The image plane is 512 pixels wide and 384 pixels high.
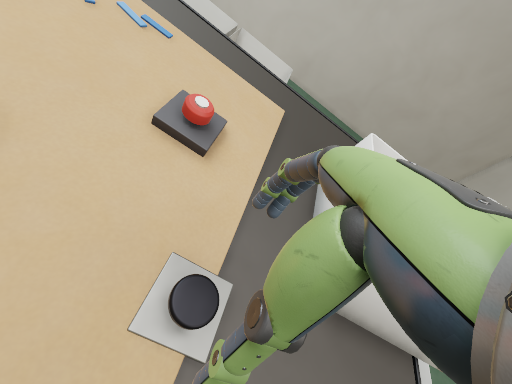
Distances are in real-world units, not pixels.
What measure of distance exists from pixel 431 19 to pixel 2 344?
265.7 cm

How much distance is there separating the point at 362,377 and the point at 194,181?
369 mm

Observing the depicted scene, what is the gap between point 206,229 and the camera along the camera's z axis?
0.318m

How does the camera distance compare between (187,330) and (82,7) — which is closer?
(187,330)

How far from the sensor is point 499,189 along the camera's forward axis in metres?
2.281

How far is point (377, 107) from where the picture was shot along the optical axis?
238.0cm

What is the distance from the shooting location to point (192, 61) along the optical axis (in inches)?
19.00

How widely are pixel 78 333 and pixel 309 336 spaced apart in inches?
10.61

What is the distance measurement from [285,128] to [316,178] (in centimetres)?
43.8

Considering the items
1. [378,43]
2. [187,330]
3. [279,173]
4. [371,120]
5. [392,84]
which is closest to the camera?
[279,173]

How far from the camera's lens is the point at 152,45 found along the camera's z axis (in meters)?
0.443

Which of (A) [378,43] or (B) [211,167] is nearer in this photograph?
(B) [211,167]

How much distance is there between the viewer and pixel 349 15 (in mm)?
1943

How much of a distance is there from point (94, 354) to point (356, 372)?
1.094ft

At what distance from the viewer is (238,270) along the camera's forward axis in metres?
0.324

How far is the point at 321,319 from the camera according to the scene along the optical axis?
8.7 cm

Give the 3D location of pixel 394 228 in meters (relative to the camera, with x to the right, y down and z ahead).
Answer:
(0.036, 0.009, 0.062)

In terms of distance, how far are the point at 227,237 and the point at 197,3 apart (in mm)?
2332

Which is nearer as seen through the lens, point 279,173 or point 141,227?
point 279,173

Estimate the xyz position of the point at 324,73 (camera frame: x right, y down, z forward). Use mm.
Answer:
(654, -1132, 2296)

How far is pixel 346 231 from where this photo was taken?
0.252ft

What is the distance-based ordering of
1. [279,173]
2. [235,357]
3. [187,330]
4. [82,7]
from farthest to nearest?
[82,7] > [187,330] > [279,173] > [235,357]

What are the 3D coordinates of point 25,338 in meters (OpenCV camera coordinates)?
(-0.183, 0.116, 0.191)
